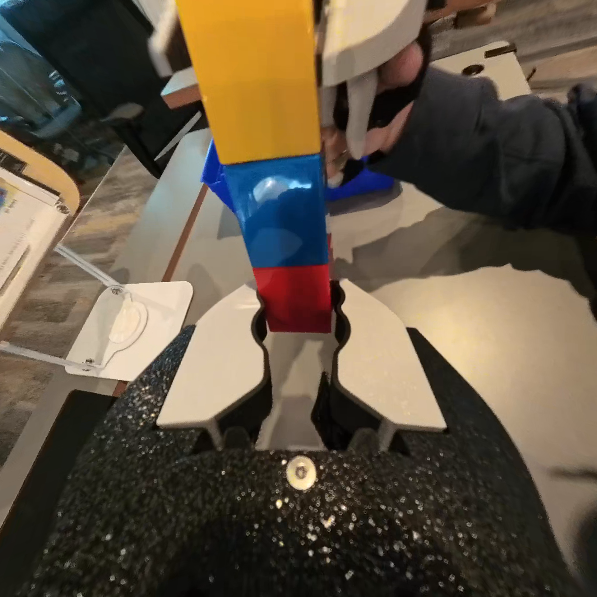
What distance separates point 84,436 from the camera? 35.4 centimetres
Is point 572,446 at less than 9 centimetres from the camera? no
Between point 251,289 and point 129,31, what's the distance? 159.3 centimetres
